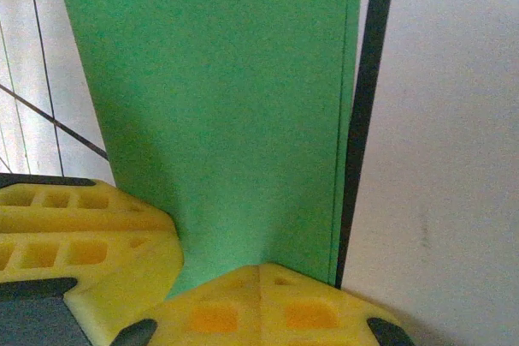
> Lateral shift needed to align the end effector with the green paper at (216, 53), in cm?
1.1 to the left
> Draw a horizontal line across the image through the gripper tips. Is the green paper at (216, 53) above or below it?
above
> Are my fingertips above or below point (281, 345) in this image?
above
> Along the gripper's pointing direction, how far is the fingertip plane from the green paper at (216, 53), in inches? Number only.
0.6
